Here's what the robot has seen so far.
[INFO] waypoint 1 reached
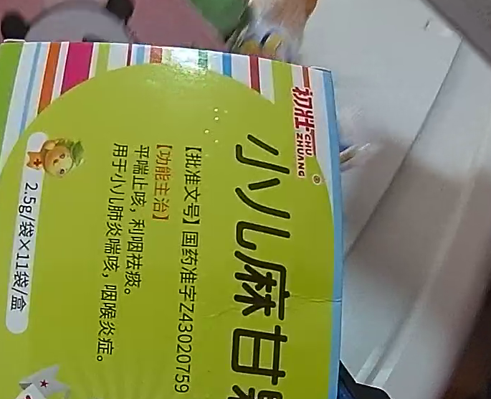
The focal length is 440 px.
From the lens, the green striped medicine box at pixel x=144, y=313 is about 8 cm away.
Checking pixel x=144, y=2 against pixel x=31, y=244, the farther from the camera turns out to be pixel x=144, y=2.
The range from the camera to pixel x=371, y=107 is 24 cm.
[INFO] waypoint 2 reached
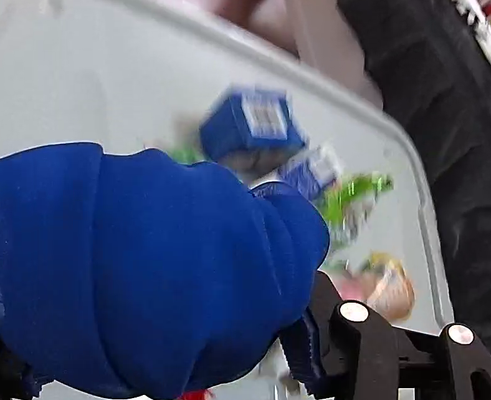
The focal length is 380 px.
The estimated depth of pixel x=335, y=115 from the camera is 47 cm.
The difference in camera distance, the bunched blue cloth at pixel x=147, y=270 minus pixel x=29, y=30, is -18 cm.
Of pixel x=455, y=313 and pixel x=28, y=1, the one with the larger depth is pixel x=455, y=313.
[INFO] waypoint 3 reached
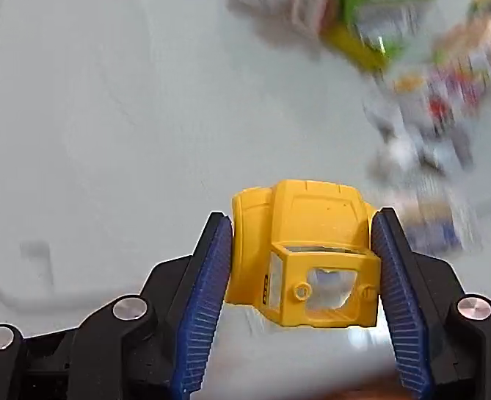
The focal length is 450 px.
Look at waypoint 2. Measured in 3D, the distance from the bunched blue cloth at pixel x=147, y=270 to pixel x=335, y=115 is 44 cm.
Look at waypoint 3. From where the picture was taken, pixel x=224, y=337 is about 22 cm away.
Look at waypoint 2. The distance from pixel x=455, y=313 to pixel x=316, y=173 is 37 cm.
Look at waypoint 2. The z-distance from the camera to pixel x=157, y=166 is 8 cm.
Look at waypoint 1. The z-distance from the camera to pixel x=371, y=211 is 20 cm.
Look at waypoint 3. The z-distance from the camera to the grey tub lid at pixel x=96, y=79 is 26 cm.
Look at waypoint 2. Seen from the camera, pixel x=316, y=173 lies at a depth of 30 cm.
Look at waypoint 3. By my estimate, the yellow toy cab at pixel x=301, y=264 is 10 cm from the camera.
